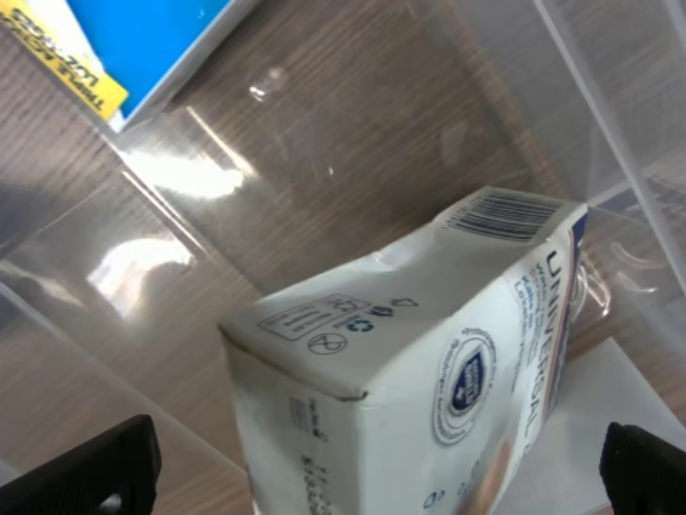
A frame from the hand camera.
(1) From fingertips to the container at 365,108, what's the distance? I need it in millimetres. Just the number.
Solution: 100
